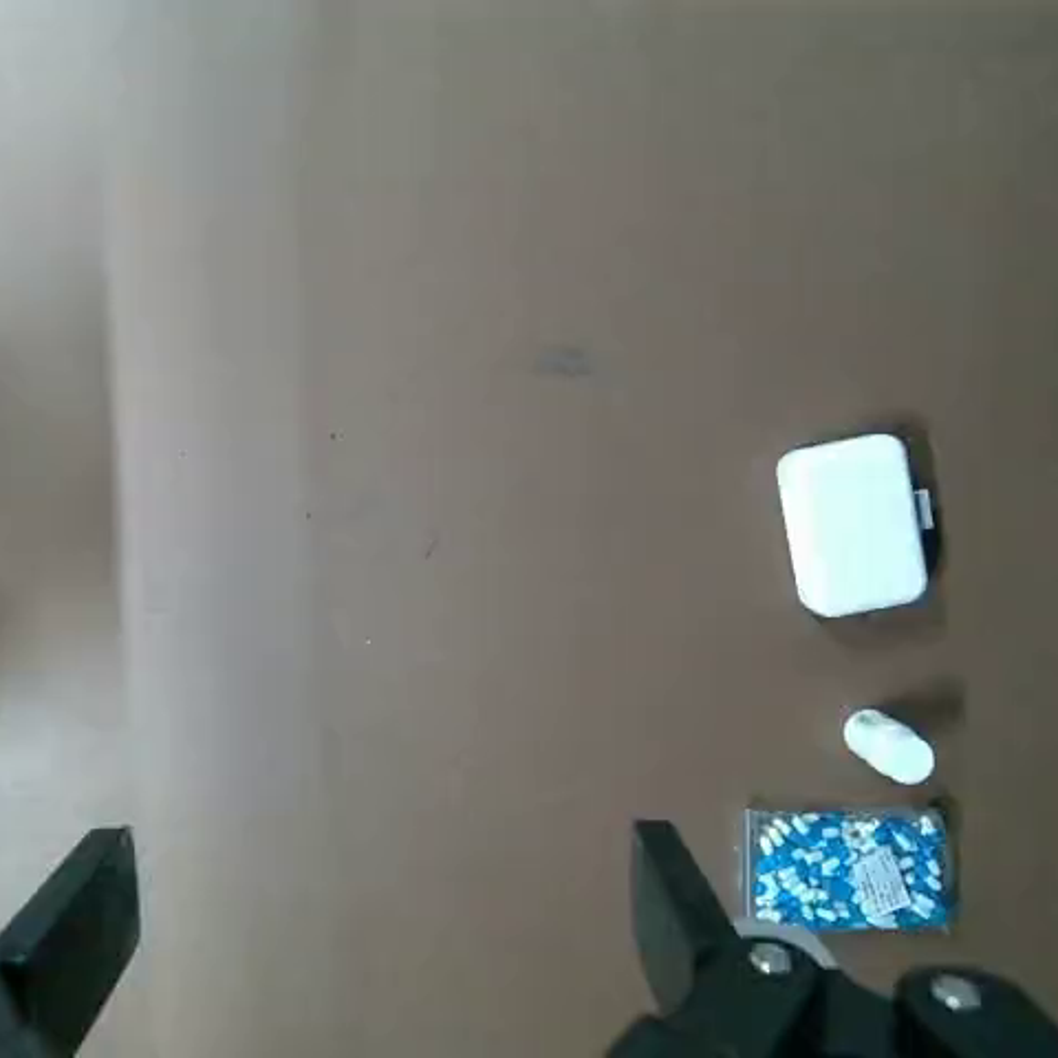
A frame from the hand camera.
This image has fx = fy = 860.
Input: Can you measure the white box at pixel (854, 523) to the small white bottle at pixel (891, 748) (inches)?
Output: ~5.5 inches.
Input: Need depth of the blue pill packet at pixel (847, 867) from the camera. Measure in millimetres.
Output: ~567 millimetres.
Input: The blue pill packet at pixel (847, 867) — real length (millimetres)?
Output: ~140 millimetres.
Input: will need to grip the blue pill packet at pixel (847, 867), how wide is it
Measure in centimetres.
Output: ~8.2 centimetres.
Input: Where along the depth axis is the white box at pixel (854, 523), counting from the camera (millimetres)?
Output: ~531 millimetres.
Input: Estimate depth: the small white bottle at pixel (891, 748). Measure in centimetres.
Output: ~52.3 centimetres.
